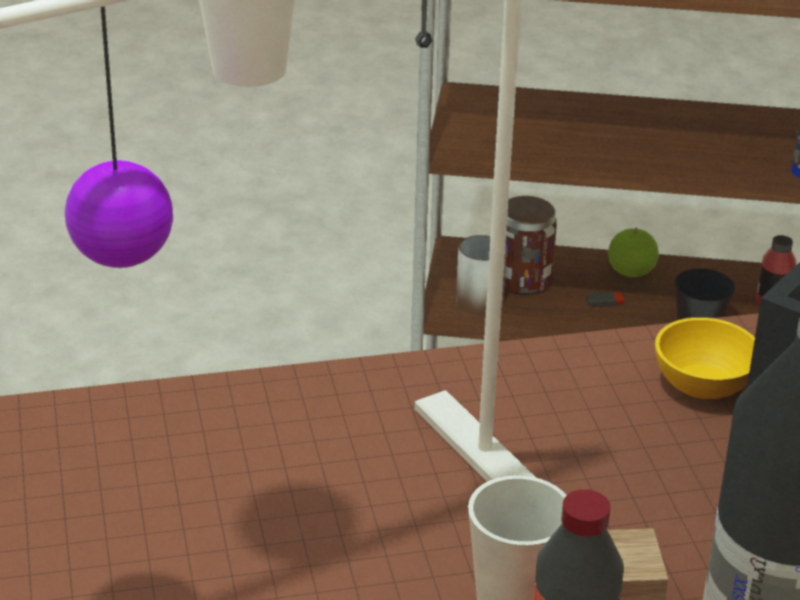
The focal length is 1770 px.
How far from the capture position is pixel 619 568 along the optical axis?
1.120 meters

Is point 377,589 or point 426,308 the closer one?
point 377,589

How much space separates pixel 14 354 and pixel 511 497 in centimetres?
188.9

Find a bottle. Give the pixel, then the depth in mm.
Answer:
(580, 553), 1104 mm

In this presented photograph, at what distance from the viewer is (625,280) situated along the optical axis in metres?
2.694

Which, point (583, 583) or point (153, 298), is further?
point (153, 298)

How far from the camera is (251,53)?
1096 mm

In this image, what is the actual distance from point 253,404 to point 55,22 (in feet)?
9.143

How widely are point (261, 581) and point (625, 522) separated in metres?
0.280

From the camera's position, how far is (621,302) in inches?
103.74

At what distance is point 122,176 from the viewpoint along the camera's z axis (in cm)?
106.9

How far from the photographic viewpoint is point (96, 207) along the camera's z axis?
106.2cm

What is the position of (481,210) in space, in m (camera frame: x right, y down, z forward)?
(0.157, -0.172, 3.404)

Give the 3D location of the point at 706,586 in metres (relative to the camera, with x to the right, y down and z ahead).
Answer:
(0.198, 0.186, 1.144)

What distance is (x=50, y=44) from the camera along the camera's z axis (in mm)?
3960

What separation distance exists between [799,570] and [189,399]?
22.33 inches

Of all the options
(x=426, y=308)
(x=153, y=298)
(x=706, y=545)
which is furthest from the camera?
(x=153, y=298)

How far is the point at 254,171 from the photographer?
350.9cm

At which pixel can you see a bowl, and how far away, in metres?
(705, 356), 1.502 metres
